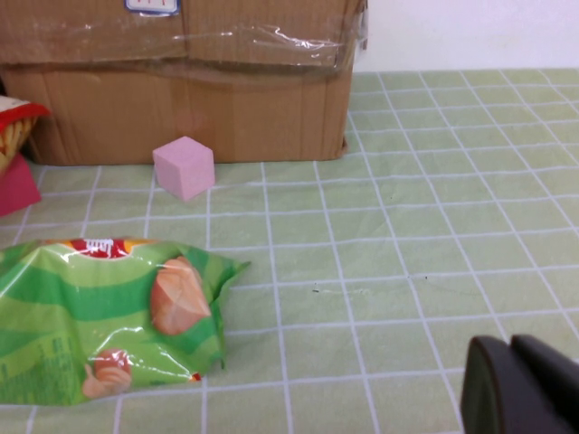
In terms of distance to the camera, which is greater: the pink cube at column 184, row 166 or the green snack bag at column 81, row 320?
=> The pink cube.
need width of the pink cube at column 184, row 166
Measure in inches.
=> 2.1 in, roughly.
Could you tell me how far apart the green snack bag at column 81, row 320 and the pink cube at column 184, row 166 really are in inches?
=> It's about 7.2 in.
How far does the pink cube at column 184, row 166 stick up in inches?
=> Its top is 1.3 in up.
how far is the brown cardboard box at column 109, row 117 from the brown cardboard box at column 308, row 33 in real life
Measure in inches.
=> It's about 7.1 in.
